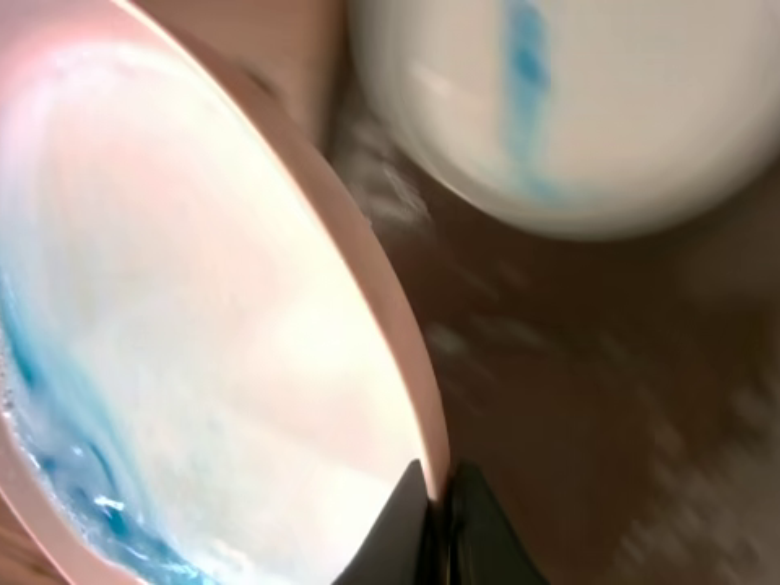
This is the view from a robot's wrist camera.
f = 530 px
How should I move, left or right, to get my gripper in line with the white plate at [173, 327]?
Left.
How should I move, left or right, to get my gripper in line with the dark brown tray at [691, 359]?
Right.
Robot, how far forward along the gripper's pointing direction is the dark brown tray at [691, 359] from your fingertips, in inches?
5.4 inches.
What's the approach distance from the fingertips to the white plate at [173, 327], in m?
0.053 meters.
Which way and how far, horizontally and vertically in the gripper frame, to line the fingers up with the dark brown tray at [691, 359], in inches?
Right by 4.5 inches / down by 2.3 inches.
